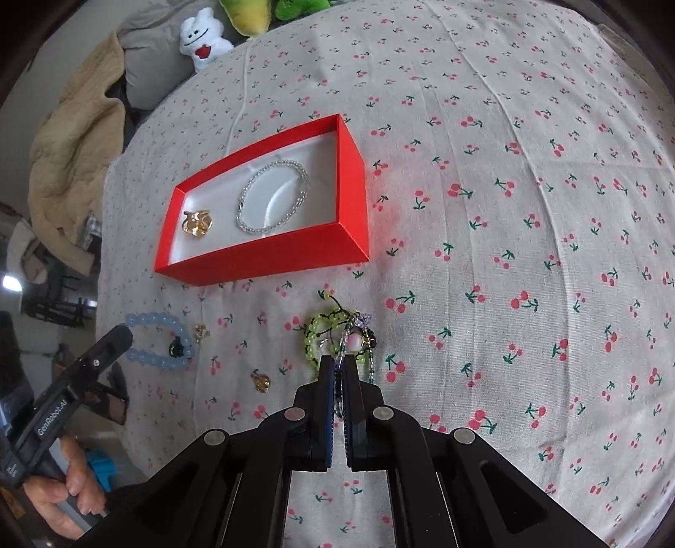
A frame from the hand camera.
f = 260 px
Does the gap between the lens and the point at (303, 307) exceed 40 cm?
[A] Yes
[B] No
[B]
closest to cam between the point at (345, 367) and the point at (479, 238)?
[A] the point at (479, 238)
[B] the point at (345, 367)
[B]
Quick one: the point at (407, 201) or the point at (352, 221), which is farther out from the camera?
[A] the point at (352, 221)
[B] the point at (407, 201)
[B]
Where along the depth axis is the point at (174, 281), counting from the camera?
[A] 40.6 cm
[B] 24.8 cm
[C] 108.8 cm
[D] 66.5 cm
[B]
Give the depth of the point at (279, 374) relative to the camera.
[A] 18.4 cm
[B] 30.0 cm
[A]
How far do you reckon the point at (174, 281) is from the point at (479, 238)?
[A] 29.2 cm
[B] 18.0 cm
[A]
